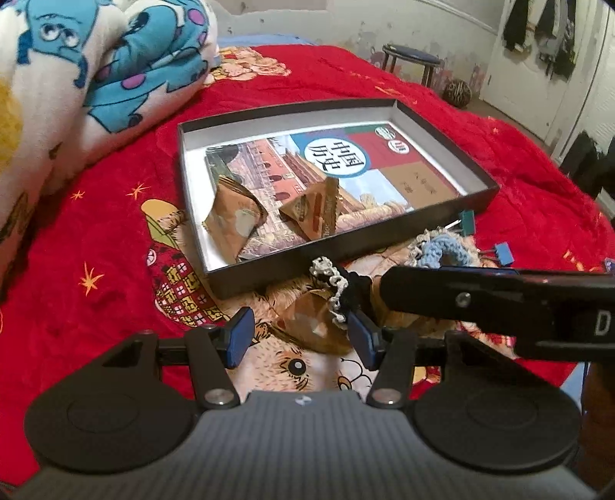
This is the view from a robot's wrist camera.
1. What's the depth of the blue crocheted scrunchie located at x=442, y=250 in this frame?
About 20.3 centimeters.
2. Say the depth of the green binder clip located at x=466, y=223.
About 26.4 centimeters.
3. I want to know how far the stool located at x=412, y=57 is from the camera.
About 106.0 centimeters.
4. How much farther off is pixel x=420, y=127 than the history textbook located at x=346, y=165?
About 4.9 centimeters.
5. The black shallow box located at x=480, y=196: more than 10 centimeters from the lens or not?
Yes.
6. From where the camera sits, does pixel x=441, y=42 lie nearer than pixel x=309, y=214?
No.
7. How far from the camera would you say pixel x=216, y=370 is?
About 7.2 centimeters.
